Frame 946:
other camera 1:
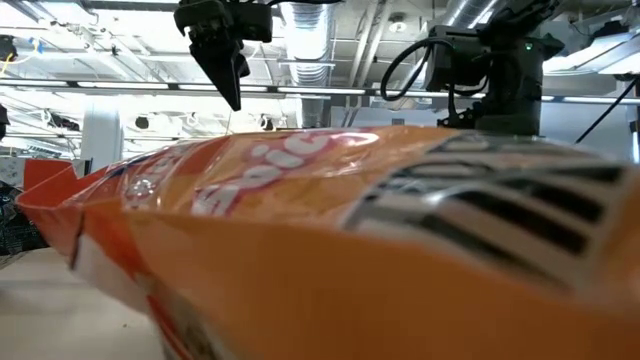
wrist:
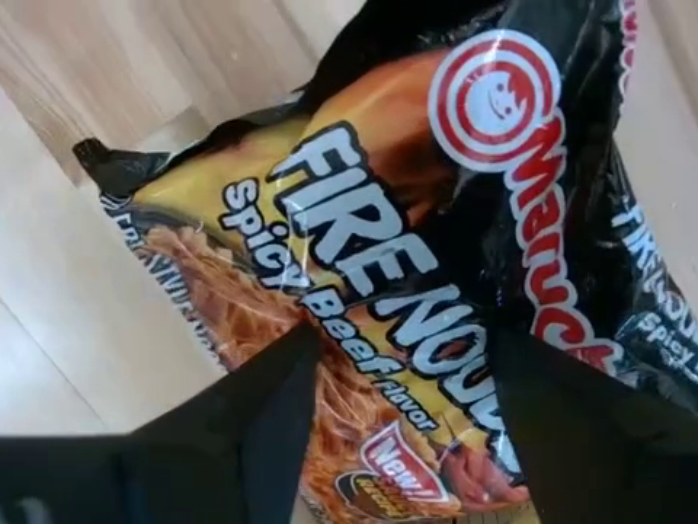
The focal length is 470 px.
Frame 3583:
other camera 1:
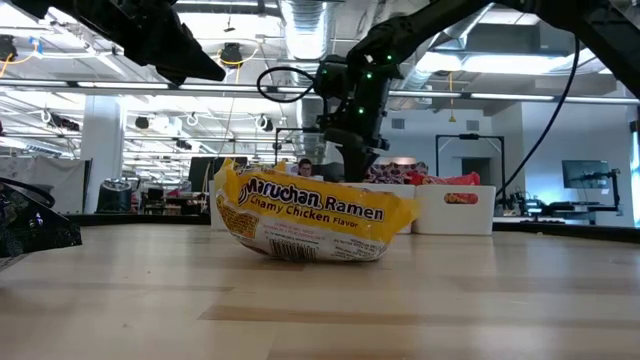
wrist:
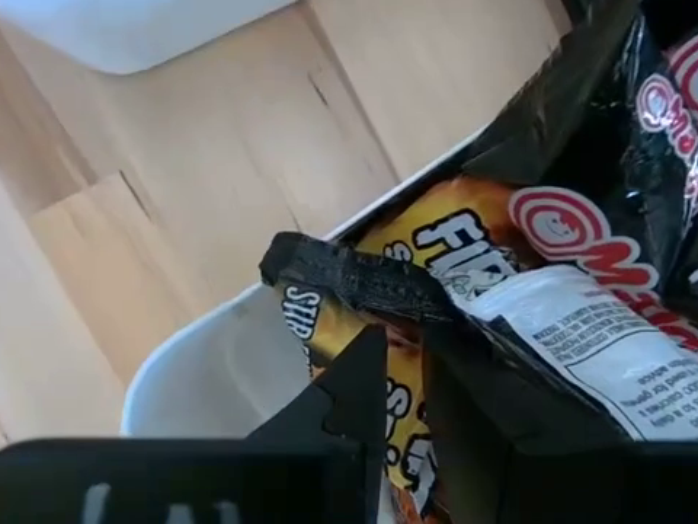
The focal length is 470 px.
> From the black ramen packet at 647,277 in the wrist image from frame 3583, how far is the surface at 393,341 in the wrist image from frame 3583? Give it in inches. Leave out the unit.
2.3
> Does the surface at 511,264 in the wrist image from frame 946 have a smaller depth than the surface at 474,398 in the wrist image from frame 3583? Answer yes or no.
No.
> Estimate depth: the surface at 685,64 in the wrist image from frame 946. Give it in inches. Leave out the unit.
4.4
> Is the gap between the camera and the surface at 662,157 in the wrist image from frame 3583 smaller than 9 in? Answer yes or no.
Yes.
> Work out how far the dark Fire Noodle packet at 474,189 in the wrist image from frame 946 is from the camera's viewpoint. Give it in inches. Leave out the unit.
3.4
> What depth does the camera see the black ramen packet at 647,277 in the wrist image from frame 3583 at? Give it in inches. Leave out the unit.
4.0
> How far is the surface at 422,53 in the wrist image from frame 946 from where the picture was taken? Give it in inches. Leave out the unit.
3.1
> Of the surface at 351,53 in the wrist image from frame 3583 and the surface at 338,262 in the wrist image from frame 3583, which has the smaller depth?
surface at 338,262 in the wrist image from frame 3583
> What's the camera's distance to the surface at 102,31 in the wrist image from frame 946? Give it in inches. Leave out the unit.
5.0
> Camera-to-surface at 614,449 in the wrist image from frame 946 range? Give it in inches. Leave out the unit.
2.4
